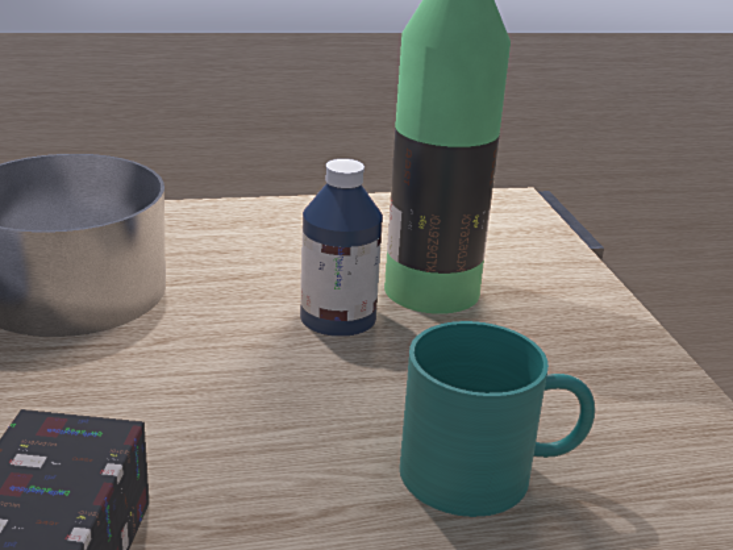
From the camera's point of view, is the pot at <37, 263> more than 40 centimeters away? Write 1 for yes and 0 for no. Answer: 1
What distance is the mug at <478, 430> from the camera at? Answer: 59.0 centimeters
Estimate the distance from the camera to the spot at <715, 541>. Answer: 61.4 centimeters
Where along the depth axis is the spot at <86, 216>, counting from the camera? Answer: 91.2 centimeters
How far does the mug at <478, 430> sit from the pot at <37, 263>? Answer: 37.6 centimeters
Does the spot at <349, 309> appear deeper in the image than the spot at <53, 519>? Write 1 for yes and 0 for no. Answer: 1
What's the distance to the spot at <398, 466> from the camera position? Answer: 66.2 centimeters
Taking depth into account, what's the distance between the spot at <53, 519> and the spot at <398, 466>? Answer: 24.2 centimeters
